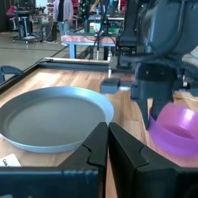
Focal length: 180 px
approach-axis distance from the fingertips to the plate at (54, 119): 282mm
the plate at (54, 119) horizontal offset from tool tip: 104mm to the left
